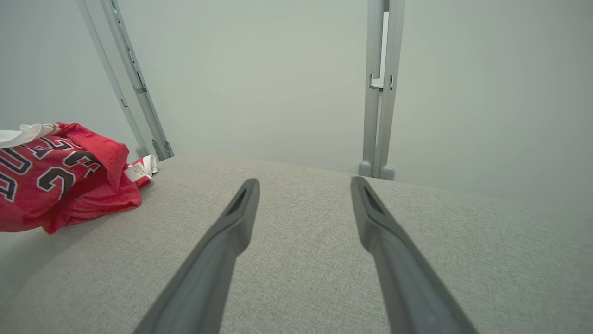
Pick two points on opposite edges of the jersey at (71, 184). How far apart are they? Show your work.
Physical size: about 17.4 cm
Edges: (71, 123), (71, 224)
Size in the image = 224 - 123 = 101 px
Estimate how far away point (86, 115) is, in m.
0.870
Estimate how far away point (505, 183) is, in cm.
56.9
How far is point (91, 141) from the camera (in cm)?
35.9
